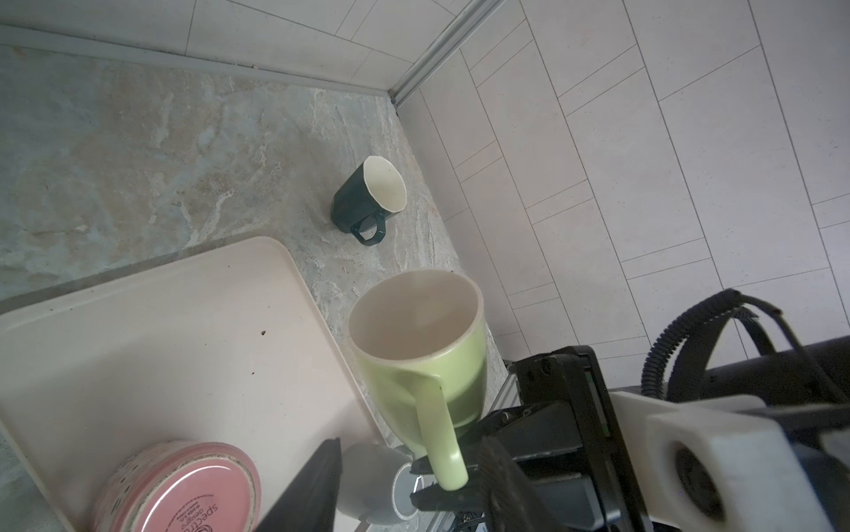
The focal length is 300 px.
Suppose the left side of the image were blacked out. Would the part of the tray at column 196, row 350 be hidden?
Yes
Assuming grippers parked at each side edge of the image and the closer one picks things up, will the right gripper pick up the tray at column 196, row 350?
No
